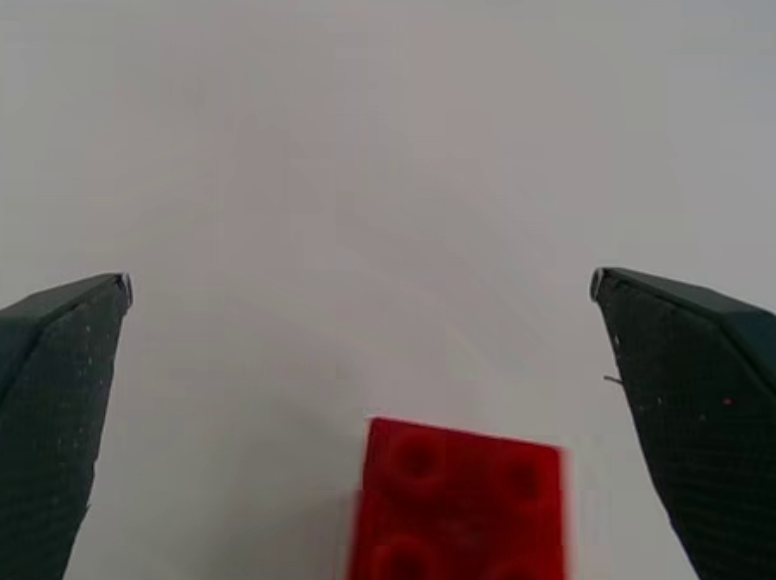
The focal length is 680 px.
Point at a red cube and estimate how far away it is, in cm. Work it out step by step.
Position in the image: (457, 532)
Endpoints: (354, 525), (565, 557)
Size in the image = √((565 − 354)² + (557 − 525)²) = 213 px
Real size ≈ 3.1 cm
Distance = focal length × real size / size in the image = 680 × 3.1 / 213 = 9.9 cm
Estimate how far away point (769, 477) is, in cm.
6.5
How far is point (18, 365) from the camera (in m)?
0.069
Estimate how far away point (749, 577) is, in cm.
6.8
